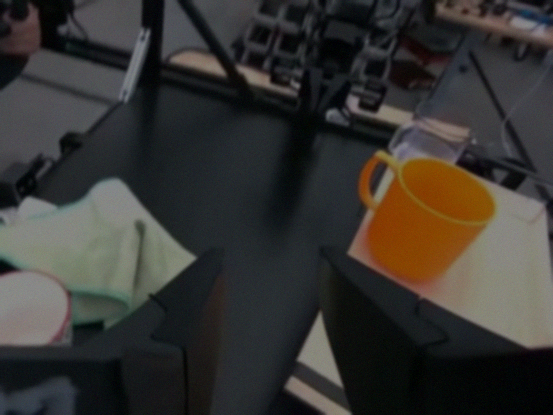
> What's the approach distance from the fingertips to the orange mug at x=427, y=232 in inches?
8.0
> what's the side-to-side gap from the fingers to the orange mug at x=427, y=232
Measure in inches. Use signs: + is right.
+6.0
